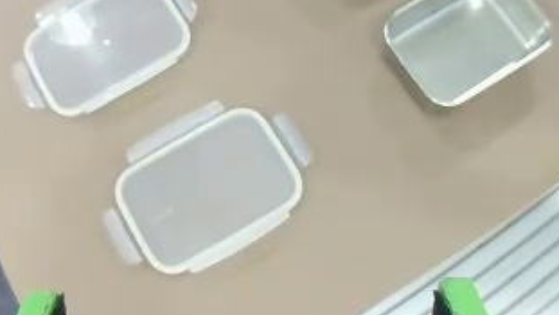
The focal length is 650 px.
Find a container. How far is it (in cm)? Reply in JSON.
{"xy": [212, 182], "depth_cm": 71.0}
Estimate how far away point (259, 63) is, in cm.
75.6
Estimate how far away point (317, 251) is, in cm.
68.3
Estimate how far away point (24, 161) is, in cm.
72.4
